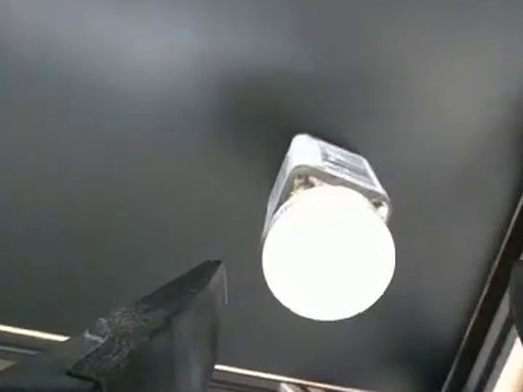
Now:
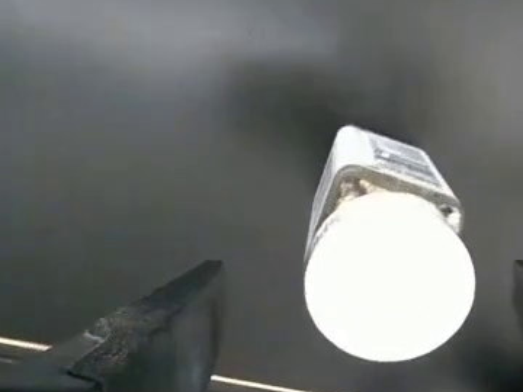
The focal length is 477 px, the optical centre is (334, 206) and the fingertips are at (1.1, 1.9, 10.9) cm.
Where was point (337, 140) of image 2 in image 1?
[292, 145]
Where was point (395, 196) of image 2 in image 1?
[337, 190]
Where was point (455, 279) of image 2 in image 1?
[380, 259]
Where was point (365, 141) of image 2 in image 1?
[315, 147]
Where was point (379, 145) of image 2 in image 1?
[327, 151]
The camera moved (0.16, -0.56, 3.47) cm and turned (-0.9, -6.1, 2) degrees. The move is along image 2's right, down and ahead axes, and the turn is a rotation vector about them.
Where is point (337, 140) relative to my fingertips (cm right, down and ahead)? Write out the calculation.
Same point in image 1: (292, 145)
Lens distortion: small
Without the rotation = (292, 145) rotated by (0.9, 6.1, -2) degrees = (341, 138)
Parallax in x = 341 - 337 = 4 px, too small to triangulate
Estimated depth ≈ 20.4 cm
Right of the camera = (x - centre x) · depth / focal length = (337 - 334) · 20.4 / 477 = 0.1 cm
Down from the camera = (y - centre y) · depth / focal length = (140 - 206) · 20.4 / 477 = -2.8 cm
Offset = (right, down, depth) - fingertips = (0.1, -2.8, 20.4) - (1.1, 1.9, 10.9) = (-1.0, -4.7, 9.5) cm
Would closing now pinch that exact spot? no
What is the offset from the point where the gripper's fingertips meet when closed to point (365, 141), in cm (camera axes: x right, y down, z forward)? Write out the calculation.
Same point in image 1: (315, 147)
Lens distortion: small
Without the rotation = (315, 147) rotated by (0.9, 6.1, -2) degrees = (364, 139)
Parallax in y = 139 - 141 = -2 px, too small to triangulate
Estimated depth ≈ 18.1 cm
Right of the camera = (x - centre x) · depth / focal length = (365 - 334) · 18.1 / 477 = 1.2 cm
Down from the camera = (y - centre y) · depth / focal length = (141 - 206) · 18.1 / 477 = -2.5 cm
Offset = (right, down, depth) - fingertips = (1.2, -2.5, 18.1) - (1.1, 1.9, 10.9) = (0.1, -4.4, 7.2) cm
Would closing now pinch that exact spot? no
